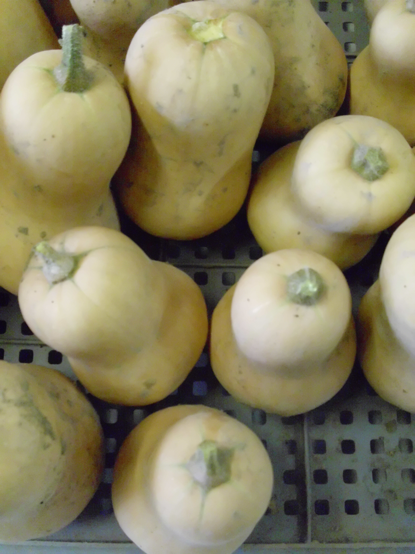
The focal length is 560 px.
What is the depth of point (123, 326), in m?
0.318
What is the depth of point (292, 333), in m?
0.321
